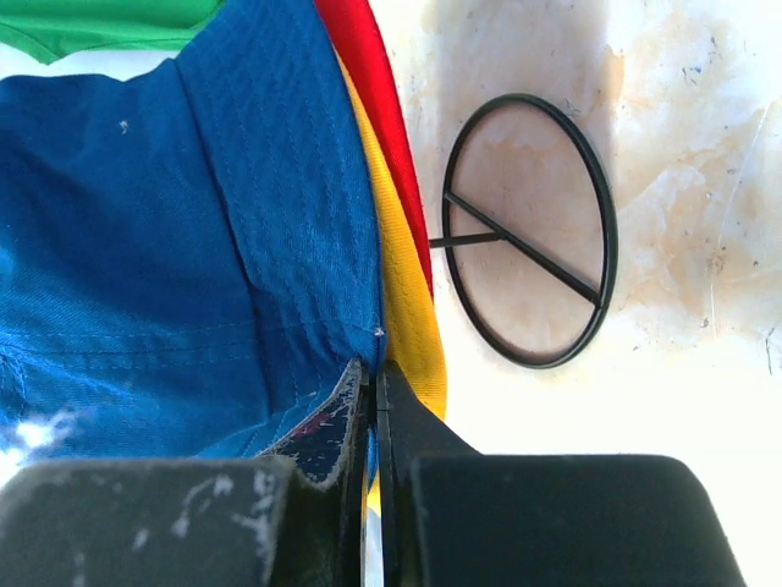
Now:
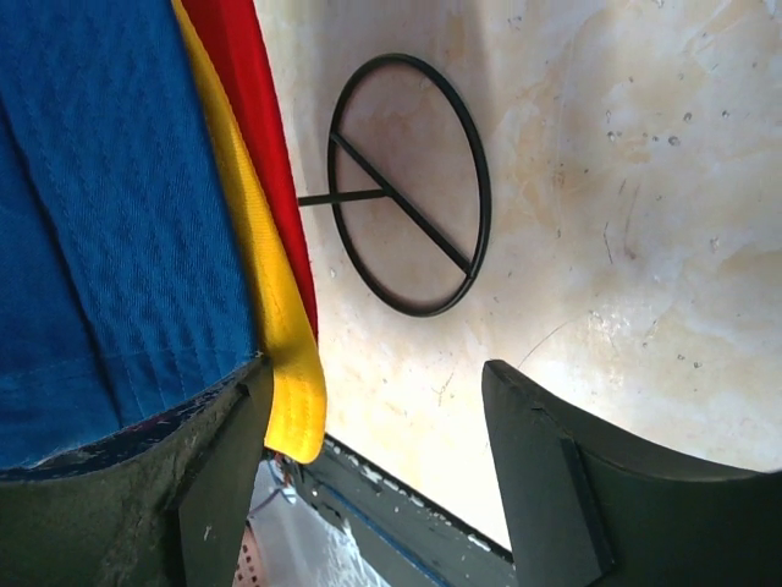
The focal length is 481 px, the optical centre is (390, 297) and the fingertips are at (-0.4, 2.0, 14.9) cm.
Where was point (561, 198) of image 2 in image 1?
[716, 285]
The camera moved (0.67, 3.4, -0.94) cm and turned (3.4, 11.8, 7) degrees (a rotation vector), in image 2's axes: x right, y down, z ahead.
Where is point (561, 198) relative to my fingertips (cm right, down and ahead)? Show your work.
In image 1: (716, 285)
Lens distortion: small
With the camera's turn undone = (716, 285) rotated by (-3.4, -11.8, -7) degrees = (586, 284)
Disparity in y = 284 − 198 = 86 px
Pixels from centre = 284 − 297 = -13 px
Depth = (focal length × move down − pixels from centre × move ahead) ÷ disparity = (481 × 3.4 − (-13) × (-0.94)) ÷ 86 = (1635.4 − 12.22) ÷ 86 = 1623.18 ÷ 86 = 18.9 cm
Right of the camera = (x − centre x) × depth ÷ focal length = (561 − 390) × 18.9 ÷ 481 = 6.7 cm
Down from the camera = (y − centre y) × depth ÷ focal length = (198 − 297) × 18.9 ÷ 481 = -3.9 cm
From the fingertips = (right, down, depth) − fingertips = (6.7, -3.9, 18.9) − (-0.4, 2.0, 14.9) = (7.1, -5.9, 4.0) cm
Between the fingers? no
